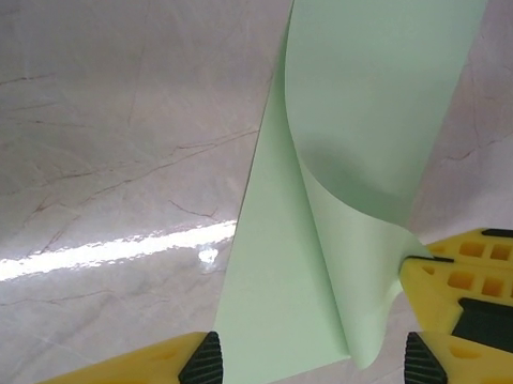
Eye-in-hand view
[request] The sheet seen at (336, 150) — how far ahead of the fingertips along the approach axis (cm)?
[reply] Estimated 8.9 centimeters.
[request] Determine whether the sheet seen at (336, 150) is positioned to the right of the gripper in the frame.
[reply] yes
